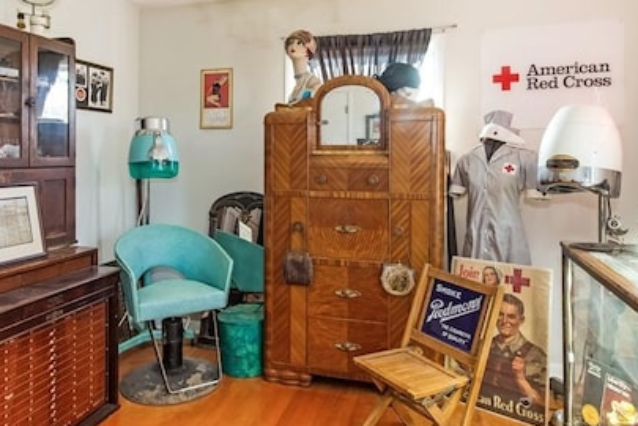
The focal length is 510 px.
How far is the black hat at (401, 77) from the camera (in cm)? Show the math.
Endpoints: (378, 77), (420, 77)
Real size ≈ 25.3 cm
Size in pixels = 420 - 378 = 42 px
Depth = focal length * real size / size in pixels = 510 * 25.3 / 42 = 307.2 cm
